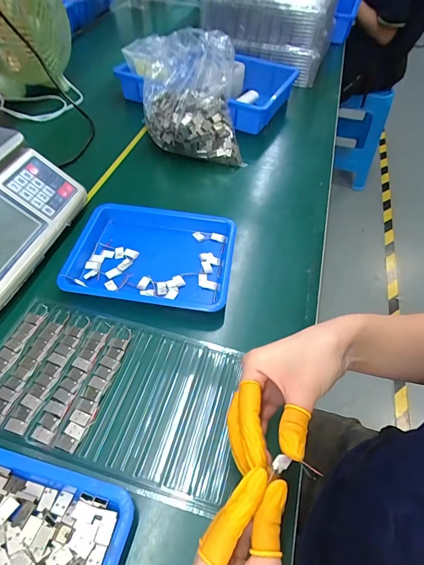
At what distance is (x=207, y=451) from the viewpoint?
0.337 m

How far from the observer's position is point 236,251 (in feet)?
1.677

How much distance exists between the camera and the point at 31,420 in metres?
0.339

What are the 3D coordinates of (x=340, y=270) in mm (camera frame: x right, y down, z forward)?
(721, -69, 1920)

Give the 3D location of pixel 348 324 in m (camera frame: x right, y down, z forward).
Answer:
(0.117, 0.036, 0.293)

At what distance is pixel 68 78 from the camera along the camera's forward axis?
806mm

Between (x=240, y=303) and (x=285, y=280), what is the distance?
0.080 m

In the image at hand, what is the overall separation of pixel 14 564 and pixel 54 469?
0.220 ft

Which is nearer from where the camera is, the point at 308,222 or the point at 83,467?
the point at 83,467

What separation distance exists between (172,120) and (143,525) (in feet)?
1.976

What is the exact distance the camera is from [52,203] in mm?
494

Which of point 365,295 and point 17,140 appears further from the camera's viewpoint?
point 365,295

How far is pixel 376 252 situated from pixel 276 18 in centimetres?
135.5

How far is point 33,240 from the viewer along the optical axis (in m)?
0.457

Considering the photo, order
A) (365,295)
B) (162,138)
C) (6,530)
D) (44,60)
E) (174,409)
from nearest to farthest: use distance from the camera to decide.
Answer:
(6,530)
(174,409)
(162,138)
(44,60)
(365,295)

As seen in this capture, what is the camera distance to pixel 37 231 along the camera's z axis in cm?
46.6

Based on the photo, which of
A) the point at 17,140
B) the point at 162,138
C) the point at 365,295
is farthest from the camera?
the point at 365,295

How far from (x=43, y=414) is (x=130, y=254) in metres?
0.234

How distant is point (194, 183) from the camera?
0.670 meters

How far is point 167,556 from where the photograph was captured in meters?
0.285

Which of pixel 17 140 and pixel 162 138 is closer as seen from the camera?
pixel 17 140

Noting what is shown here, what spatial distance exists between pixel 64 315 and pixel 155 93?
0.450 meters

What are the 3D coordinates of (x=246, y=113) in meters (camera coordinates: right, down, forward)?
(0.071, -0.343, 0.698)
